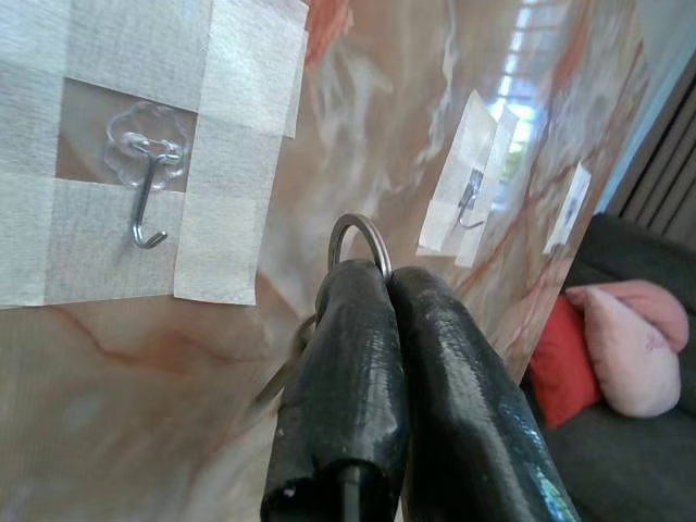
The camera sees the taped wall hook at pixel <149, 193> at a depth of 11.4cm.
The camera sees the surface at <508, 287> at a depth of 40.6cm.
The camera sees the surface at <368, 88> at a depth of 16.3cm.
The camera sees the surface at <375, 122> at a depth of 17.4cm.
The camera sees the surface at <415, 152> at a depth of 20.5cm.
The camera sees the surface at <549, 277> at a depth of 51.9cm.
